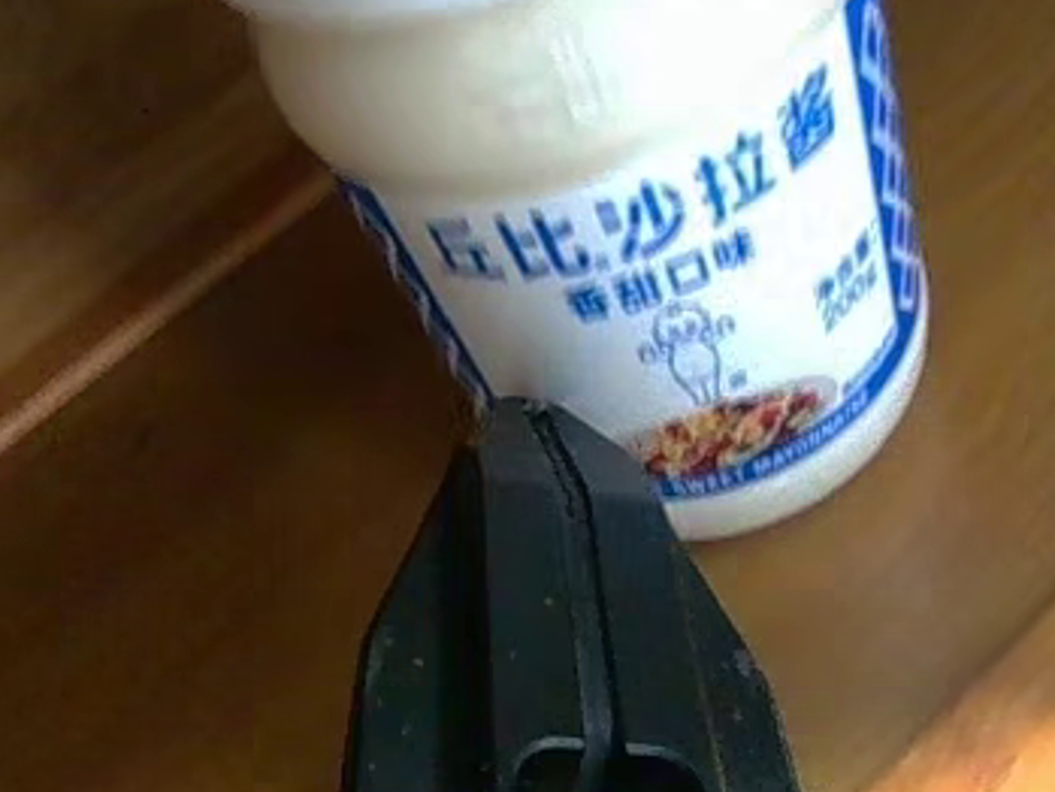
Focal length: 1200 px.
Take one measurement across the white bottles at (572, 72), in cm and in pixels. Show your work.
Physical size: about 5.6 cm
Endpoints: (281, 109), (884, 33)
Size in pixels = sqrt((884 - 281)^2 + (109 - 33)^2) = 608 px
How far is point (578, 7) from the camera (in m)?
0.091
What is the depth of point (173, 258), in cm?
21.5
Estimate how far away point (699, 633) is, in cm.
8.2
